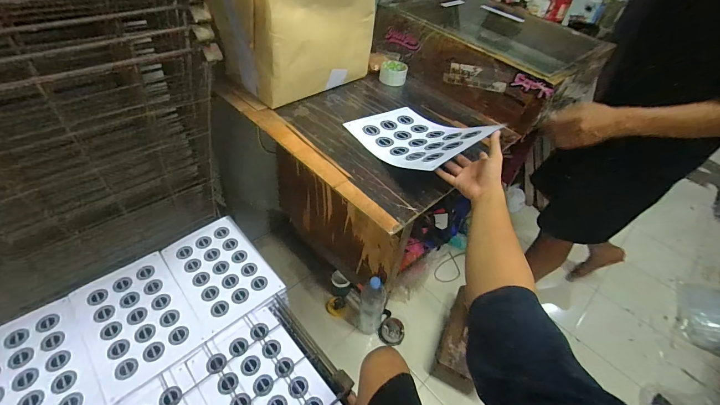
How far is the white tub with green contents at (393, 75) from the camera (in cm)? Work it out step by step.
Endpoints: (379, 73), (407, 73)
Real size ≈ 8.7 cm
Size in pixels = 407 - 379 = 28 px
Focal length ≈ 320 px
Distance = focal length · real size / size in pixels = 320 · 8.7 / 28 = 99.4 cm
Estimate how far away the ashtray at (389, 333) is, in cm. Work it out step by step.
Endpoints: (391, 317), (391, 346)
Real size ≈ 11.3 cm
Size in pixels = 346 - 317 = 29 px
Distance = focal length · real size / size in pixels = 320 · 11.3 / 29 = 124.7 cm
